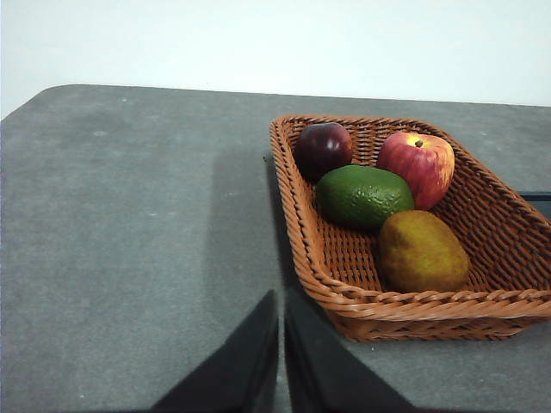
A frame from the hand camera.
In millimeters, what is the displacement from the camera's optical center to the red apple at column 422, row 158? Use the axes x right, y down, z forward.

(125, -43, 348)

